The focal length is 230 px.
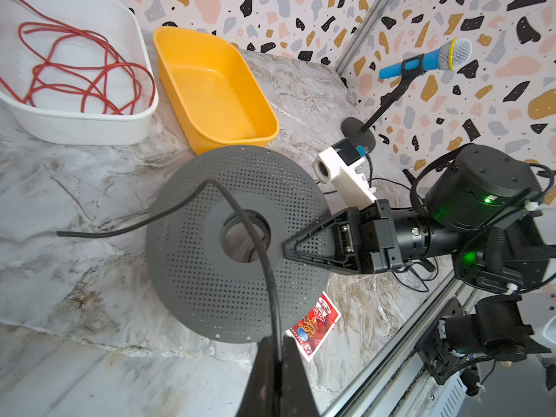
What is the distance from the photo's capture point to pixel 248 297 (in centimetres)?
24.0

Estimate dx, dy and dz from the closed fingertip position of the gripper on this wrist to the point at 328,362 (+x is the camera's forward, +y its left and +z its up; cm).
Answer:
(24.2, -7.3, -15.6)

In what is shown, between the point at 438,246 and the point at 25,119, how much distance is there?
47.4 centimetres

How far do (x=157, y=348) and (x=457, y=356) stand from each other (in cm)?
52.1

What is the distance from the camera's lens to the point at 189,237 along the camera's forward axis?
24.9cm

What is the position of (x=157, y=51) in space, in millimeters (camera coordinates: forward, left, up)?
(380, 187, 227)

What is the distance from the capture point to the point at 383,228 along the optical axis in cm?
21.9

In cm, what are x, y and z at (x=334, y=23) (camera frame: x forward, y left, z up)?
(71.8, -16.8, 51.1)

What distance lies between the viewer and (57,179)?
0.963ft

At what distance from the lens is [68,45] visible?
0.387 meters

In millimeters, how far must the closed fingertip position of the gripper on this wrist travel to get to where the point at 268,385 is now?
23

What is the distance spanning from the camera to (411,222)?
25.0 cm

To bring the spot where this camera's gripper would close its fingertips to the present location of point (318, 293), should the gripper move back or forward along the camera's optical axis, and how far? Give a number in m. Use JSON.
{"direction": "forward", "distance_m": 0.153}

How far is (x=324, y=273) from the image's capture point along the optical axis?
25.1 centimetres

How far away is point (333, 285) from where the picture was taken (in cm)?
40.0

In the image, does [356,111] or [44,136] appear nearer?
[44,136]

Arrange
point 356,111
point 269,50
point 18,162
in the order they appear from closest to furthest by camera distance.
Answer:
point 18,162, point 269,50, point 356,111

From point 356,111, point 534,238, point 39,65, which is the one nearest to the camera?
point 534,238

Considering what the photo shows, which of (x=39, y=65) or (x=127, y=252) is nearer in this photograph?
(x=127, y=252)

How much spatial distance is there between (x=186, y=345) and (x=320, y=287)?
0.169 meters

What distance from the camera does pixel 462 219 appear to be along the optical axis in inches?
8.80

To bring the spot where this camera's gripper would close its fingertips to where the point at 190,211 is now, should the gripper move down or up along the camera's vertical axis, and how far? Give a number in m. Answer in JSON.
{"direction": "up", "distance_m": 0.051}

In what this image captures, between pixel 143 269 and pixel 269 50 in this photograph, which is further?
pixel 269 50

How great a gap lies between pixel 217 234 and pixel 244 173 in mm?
73

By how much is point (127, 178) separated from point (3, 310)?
0.579 ft

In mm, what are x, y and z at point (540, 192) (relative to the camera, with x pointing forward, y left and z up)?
(202, -230, 13)

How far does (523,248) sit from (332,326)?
238 millimetres
